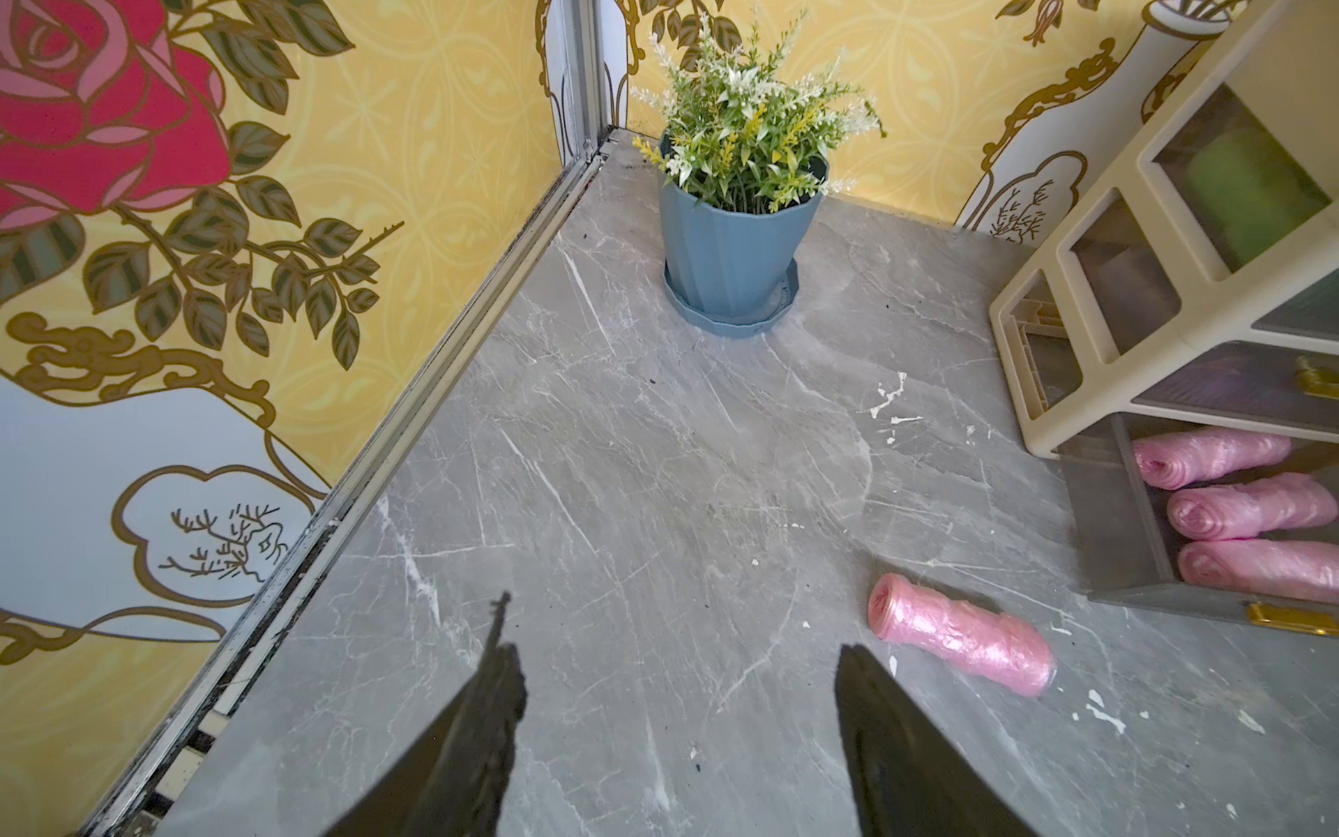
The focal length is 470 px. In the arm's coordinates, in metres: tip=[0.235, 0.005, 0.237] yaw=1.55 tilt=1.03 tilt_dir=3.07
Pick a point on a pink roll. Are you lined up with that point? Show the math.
Pink roll: at (987, 643)
Spot straight below the gripper: (644, 704)
Offset right in the image ≈ 0.210 m
Offset up in the image ≈ 0.028 m
Image right, in the arm's axes = (cos(yaw), sin(yaw)) = (cos(1.55), sin(1.55)) = (0.021, 1.000)
Image up, in the arm's axes = (-sin(yaw), cos(yaw)) = (-1.000, 0.021)
Move = offset right × image right + offset up × image up = 0.210 × (0.021, 1.000) + 0.028 × (-1.000, 0.021) = (-0.024, 0.211) m
New position = tip + move = (0.235, 0.005) + (-0.024, 0.211) = (0.211, 0.216) m
Distance to move = √((-0.024)² + 0.211²) = 0.212 m
Lined up (within 0.02 m)? 0.212 ≥ 0.02, so no
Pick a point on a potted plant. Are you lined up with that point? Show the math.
Potted plant: at (750, 137)
Spot straight below the gripper: (644, 704)
Offset right in the image ≈ 0.057 m
Offset up in the image ≈ 0.292 m
Image right, in the arm's axes = (cos(yaw), sin(yaw)) = (cos(1.55), sin(1.55)) = (0.021, 1.000)
Image up, in the arm's axes = (-sin(yaw), cos(yaw)) = (-1.000, 0.021)
Move = offset right × image right + offset up × image up = 0.057 × (0.021, 1.000) + 0.292 × (-1.000, 0.021) = (-0.291, 0.063) m
New position = tip + move = (0.235, 0.005) + (-0.291, 0.063) = (-0.056, 0.068) m
Distance to move = √((-0.291)² + 0.063²) = 0.298 m
Lined up (within 0.02 m)? 0.298 ≥ 0.02, so no
